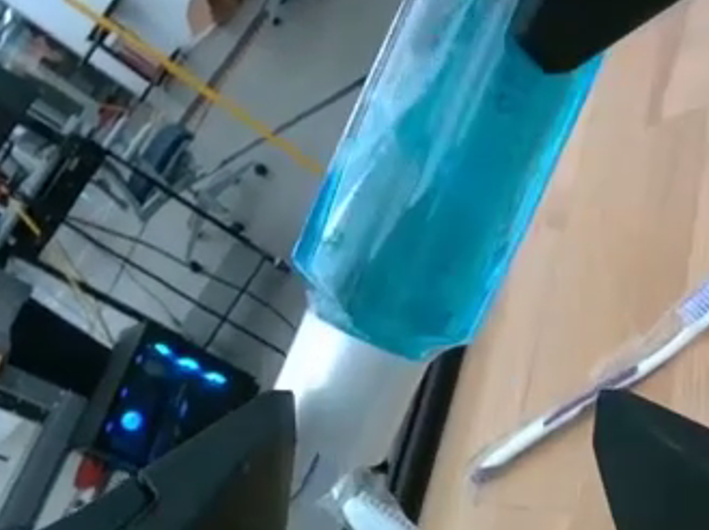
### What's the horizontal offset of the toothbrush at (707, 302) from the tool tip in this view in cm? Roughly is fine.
16 cm right

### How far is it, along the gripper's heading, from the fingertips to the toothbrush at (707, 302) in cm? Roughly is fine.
around 23 cm

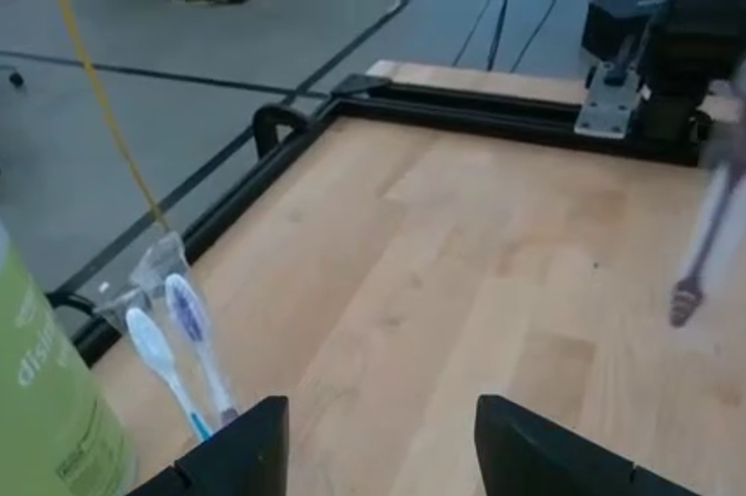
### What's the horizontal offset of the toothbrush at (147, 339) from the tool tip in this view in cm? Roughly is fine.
9 cm left

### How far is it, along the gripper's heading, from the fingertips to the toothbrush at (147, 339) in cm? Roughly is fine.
around 13 cm

